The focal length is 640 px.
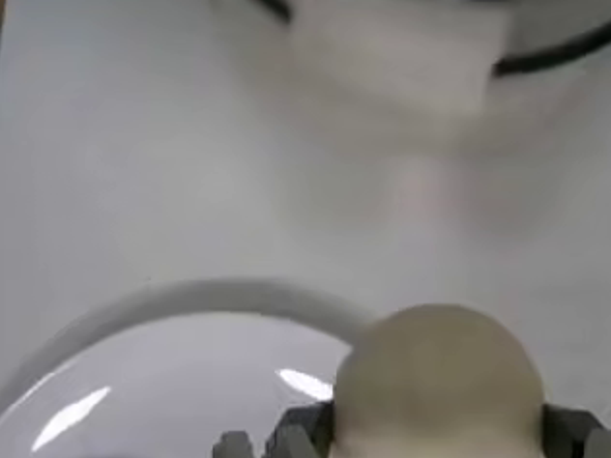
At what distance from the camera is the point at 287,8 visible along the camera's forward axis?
30.3cm

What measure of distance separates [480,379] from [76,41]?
382 mm

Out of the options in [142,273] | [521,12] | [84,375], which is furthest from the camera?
[142,273]

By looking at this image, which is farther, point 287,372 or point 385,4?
point 287,372

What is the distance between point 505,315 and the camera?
42.2cm

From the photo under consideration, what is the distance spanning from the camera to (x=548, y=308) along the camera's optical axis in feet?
1.389

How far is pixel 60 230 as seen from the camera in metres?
0.442

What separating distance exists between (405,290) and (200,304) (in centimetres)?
13.4

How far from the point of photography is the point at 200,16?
478 millimetres

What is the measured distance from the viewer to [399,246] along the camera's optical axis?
1.427 feet

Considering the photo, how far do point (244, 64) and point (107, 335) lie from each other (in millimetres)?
205

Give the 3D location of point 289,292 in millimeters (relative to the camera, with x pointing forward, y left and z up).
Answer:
(428, 10, -42)

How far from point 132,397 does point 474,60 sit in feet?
0.910

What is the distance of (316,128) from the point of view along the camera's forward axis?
456mm

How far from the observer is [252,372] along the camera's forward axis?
39.7 cm

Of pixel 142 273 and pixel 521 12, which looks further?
pixel 142 273

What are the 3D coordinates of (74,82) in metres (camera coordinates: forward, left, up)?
(0.468, 0.153, 0.098)

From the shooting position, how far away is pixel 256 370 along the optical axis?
0.397 m

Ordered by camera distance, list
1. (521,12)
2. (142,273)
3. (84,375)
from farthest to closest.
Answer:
(142,273)
(84,375)
(521,12)

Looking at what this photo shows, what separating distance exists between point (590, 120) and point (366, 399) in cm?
33.2

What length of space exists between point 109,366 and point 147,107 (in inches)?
6.96

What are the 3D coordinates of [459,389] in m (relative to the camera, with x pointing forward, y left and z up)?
(0.213, -0.053, -0.055)
